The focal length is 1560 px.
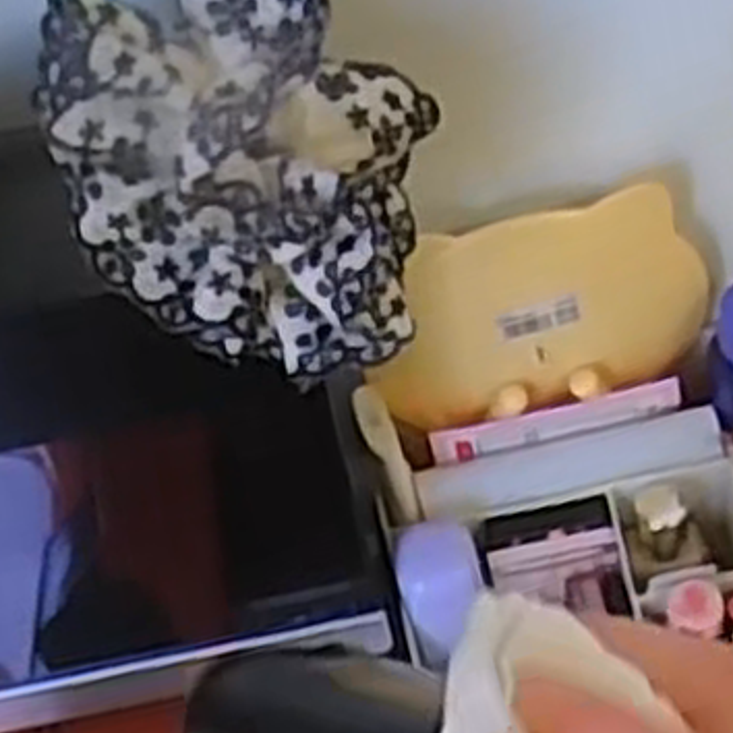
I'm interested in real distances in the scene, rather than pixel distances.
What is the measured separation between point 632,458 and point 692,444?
0.029m

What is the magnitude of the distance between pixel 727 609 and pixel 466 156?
0.792ft

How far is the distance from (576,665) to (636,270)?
400 mm

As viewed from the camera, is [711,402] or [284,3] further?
[711,402]

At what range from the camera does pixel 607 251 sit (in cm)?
65.7

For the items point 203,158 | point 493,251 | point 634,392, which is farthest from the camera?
point 634,392

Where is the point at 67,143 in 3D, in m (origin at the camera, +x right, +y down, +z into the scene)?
(-0.084, -0.063, 0.455)

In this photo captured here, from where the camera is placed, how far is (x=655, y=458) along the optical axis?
72.6cm

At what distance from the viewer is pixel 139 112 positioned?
0.458 metres

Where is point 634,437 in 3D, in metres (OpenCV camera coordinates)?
(0.125, 0.033, 0.723)

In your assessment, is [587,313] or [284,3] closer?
[284,3]

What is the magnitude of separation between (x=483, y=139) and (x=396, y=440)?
143 millimetres

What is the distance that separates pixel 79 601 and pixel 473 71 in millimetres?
353

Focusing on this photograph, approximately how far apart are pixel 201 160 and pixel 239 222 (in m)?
0.029

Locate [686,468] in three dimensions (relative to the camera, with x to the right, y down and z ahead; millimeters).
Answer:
(151, 48, 729)

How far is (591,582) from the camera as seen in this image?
2.339 feet

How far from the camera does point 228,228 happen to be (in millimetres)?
457

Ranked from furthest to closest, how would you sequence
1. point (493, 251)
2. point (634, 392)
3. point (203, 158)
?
point (634, 392)
point (493, 251)
point (203, 158)

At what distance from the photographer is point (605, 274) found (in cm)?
66.5

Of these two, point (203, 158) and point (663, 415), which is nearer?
point (203, 158)

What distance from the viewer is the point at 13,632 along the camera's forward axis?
2.614ft

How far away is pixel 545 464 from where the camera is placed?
0.719 meters

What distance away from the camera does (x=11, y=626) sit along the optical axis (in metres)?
0.798
